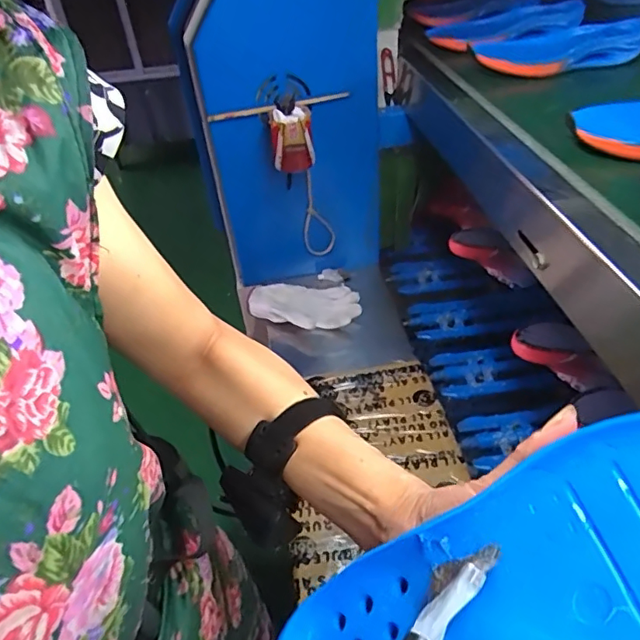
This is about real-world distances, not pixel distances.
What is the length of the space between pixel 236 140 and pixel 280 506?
68.6 cm

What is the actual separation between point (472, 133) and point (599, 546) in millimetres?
505

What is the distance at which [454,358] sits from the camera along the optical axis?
2.978 ft

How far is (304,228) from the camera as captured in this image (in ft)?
3.266

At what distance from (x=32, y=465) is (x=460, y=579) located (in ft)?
0.594

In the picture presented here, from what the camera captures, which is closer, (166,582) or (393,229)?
(166,582)

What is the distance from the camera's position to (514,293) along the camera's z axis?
1.011 metres

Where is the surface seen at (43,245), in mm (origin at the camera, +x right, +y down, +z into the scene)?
(-123, -33, 238)

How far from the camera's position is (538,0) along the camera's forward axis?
33.50 inches

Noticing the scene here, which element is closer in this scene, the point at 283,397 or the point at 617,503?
the point at 617,503

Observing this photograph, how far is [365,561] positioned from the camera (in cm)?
28.8

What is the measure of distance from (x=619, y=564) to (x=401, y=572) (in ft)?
0.341

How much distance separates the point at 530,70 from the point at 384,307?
1.449ft

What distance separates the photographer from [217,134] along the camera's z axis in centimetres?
89.5

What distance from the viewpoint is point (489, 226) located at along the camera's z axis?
1014mm

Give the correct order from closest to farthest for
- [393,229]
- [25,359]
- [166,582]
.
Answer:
1. [25,359]
2. [166,582]
3. [393,229]

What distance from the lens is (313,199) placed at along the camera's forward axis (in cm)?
95.1

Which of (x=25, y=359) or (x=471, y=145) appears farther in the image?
(x=471, y=145)

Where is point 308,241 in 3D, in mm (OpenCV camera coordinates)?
(-21, -147, 1012)

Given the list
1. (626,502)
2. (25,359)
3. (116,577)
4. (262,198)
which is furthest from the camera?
(262,198)

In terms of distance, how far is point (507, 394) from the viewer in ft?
2.769

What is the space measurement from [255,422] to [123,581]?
146mm

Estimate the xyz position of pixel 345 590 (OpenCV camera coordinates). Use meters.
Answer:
(0.014, 0.146, 0.289)
